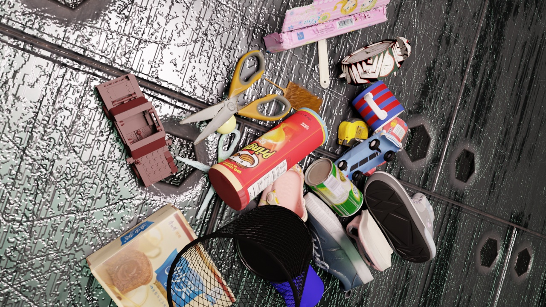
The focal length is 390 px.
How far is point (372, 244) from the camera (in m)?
0.74
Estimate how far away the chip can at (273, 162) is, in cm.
68.7
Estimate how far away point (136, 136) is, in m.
0.56
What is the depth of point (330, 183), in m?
0.75
